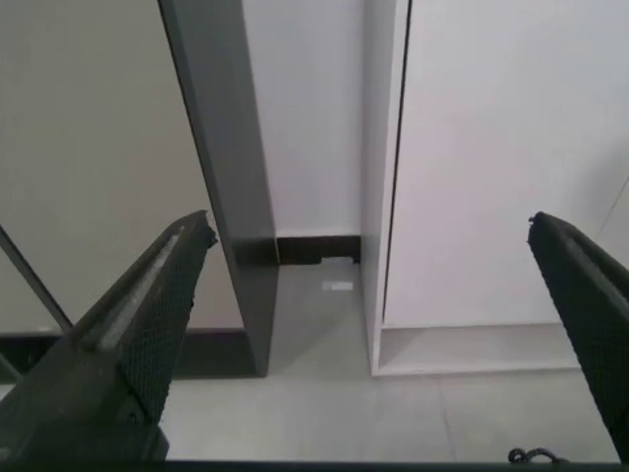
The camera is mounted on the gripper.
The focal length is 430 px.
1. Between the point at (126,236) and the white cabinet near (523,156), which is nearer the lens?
It looks like the white cabinet near (523,156) is nearer.
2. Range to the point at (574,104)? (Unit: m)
Roughly 0.304 m.
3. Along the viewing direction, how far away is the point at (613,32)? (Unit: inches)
Somewhere near 10.7 in.
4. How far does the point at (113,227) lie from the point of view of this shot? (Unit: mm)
I'd estimate 402 mm.
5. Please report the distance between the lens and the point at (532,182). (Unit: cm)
Its depth is about 35.3 cm.
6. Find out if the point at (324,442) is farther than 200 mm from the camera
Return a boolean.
True
